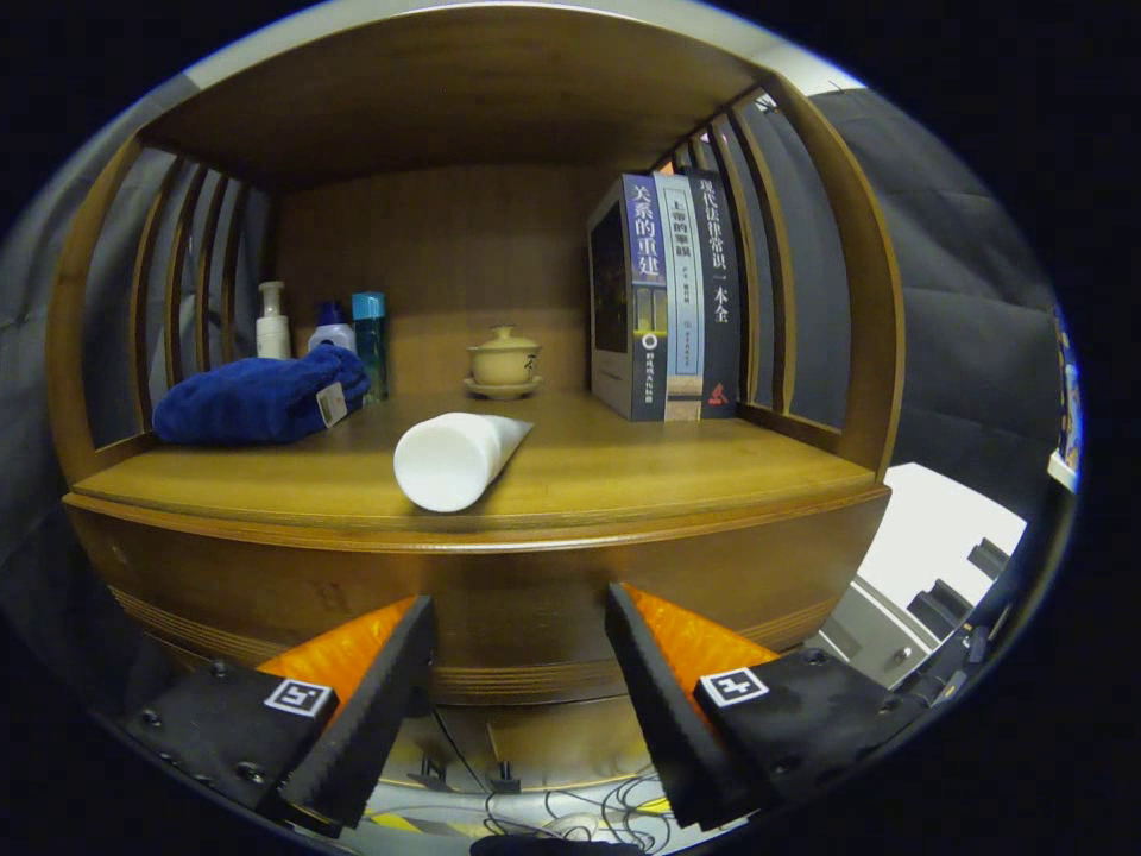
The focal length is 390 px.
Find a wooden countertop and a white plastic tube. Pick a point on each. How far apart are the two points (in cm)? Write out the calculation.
Wooden countertop: at (694, 471), depth: about 18.9 cm
White plastic tube: at (456, 458), depth: about 14.0 cm
Gap across the image: about 11.6 cm
Depth gap = 18.9 - 14.0 = 4.9 cm
Straight-line distance = sqrt(gap across the image^2 + depth gap^2) = sqrt(11.6^2 + 4.9^2) = 12.6 cm
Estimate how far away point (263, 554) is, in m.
0.14
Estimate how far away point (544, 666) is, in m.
0.16
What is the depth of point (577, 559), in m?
0.14
